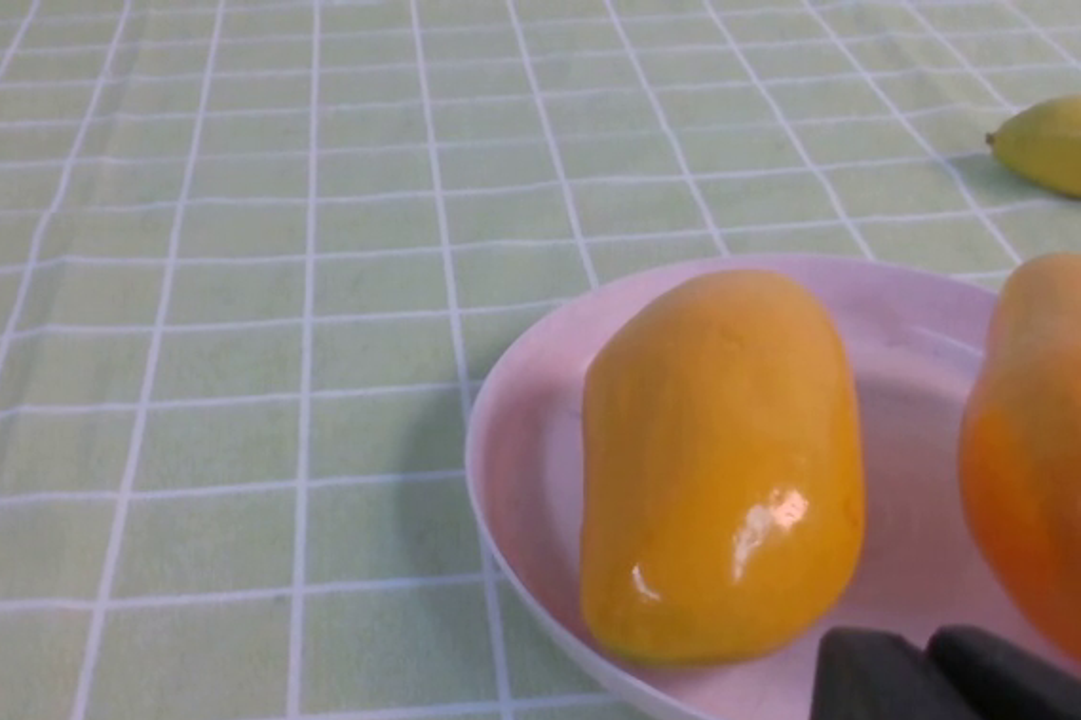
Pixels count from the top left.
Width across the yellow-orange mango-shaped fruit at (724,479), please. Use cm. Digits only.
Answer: 5.9
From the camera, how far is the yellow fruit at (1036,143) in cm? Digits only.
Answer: 41.7
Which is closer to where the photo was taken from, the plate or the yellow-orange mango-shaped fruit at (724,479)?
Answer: yellow-orange mango-shaped fruit
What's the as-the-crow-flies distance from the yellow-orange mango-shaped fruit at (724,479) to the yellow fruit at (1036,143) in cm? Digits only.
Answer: 26.9
